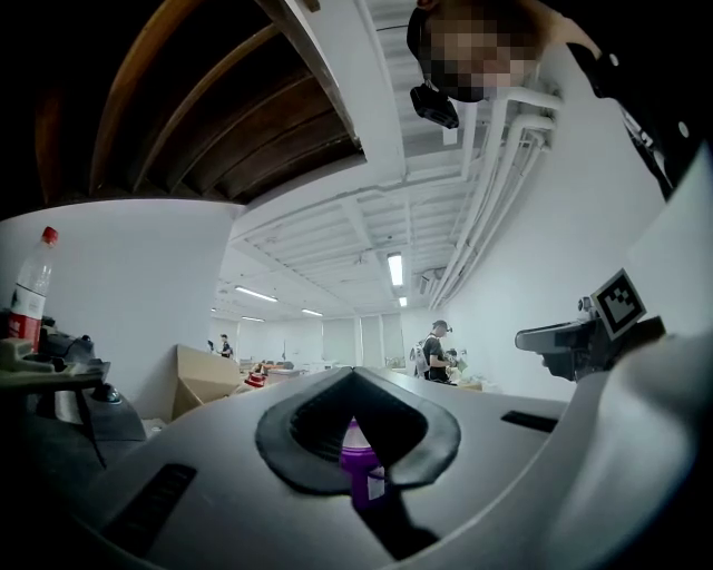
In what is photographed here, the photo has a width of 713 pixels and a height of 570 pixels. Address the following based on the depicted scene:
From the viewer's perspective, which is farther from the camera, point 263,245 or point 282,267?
point 282,267

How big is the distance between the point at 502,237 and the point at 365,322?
14.321 feet

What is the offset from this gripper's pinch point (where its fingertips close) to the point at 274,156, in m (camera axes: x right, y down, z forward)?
(-0.541, -0.958, 0.827)

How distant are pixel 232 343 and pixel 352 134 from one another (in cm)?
637.4

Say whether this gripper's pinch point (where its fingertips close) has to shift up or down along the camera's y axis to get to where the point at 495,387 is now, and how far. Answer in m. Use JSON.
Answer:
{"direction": "down", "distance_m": 1.355}

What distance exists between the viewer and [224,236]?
1.315 metres

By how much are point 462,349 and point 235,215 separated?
191.52 inches

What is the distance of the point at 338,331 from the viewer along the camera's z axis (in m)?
5.308

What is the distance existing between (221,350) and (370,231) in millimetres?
5650

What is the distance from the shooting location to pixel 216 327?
4.538 metres

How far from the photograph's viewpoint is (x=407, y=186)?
1.142 meters

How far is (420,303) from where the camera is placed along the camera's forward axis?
4733 millimetres

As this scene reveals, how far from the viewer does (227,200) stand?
47.28 inches

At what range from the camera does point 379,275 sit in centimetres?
313.4

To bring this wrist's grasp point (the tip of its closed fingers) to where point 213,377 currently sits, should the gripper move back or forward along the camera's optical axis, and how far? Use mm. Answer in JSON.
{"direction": "forward", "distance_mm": 811}

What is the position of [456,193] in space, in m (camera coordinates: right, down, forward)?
(1.125, -1.004, 1.501)

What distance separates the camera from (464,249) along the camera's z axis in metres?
2.003

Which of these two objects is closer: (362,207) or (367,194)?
(367,194)

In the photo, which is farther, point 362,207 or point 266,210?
point 362,207

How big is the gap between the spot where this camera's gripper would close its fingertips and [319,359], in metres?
5.475

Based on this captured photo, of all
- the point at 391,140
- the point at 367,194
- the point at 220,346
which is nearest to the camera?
the point at 391,140

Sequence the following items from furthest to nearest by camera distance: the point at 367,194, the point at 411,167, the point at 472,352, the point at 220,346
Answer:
the point at 220,346 > the point at 472,352 > the point at 367,194 > the point at 411,167

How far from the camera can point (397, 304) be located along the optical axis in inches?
187.69

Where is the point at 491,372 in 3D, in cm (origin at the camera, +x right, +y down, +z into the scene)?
(226.5, 139.4, 207.2)

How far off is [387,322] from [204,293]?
4.778m

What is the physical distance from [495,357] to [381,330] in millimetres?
3437

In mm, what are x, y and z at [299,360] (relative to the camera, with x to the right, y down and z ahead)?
(-1695, 2404, 5075)
